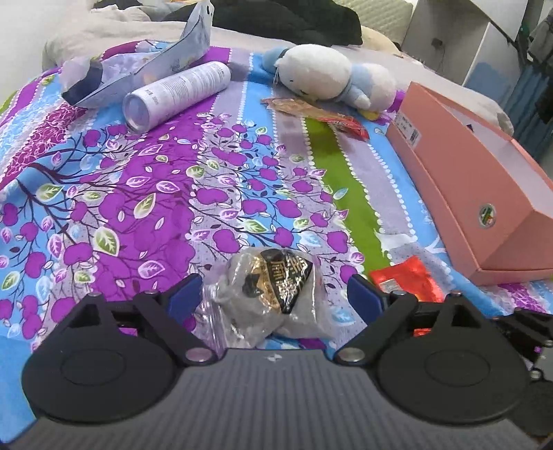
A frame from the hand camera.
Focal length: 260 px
Depth order question: does the spot at [154, 331] come after the spot at [68, 246] going away from the camera? True or false?
Answer: false
So how far is the spot at [329, 327] from the spot at [68, 246] (cm)? Roughly is fine.
Answer: 21 centimetres
Estimate the camera's range to the spot at [297, 92]. Give it in cm. Roughly is fine.
Answer: 44 centimetres
depth of the spot at [274, 267]
Give it in cm. Roughly is fine.
Answer: 16 centimetres
Please tell me the depth of the spot at [329, 327] as seen from the camera. Give it in cm. Roughly is fine.
Answer: 15 centimetres
Now find how far the spot at [297, 92] is from the spot at [274, 267]. Give it in cm. Roughly is fine.
Answer: 39 centimetres
Estimate depth: the spot at [482, 262]. Give it in cm. Roughly is fine.
Answer: 20 centimetres
